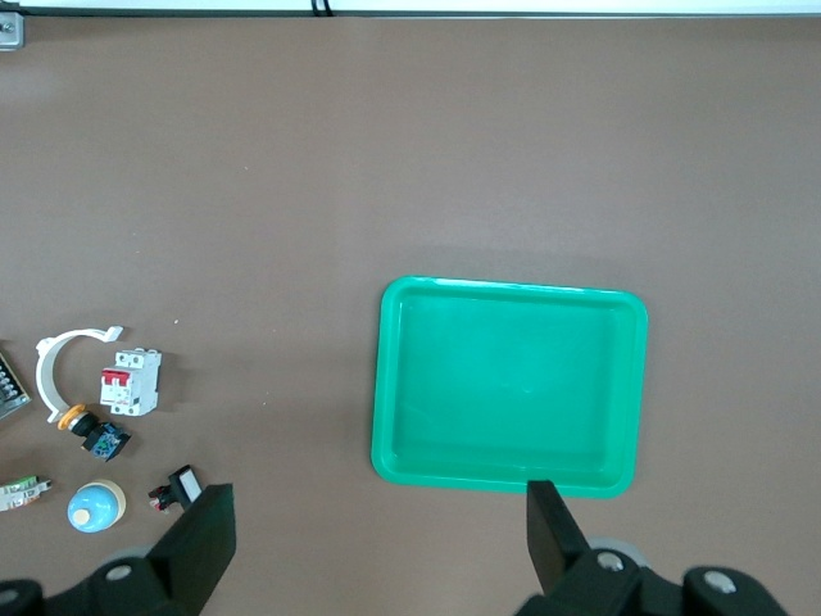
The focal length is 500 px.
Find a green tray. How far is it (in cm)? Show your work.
Position in the image: (508, 384)
Endpoints: (376, 377), (641, 396)
Size in pixels = sqrt((641 - 376)**2 + (396 - 377)**2) = 266 px
Actual size ~ 33.5 cm
Depth = focal length * actual size / size in pixels = 500 * 33.5 / 266 = 63.0 cm
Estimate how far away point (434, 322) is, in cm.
64.5
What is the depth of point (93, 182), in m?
0.647
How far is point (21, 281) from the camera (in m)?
0.654
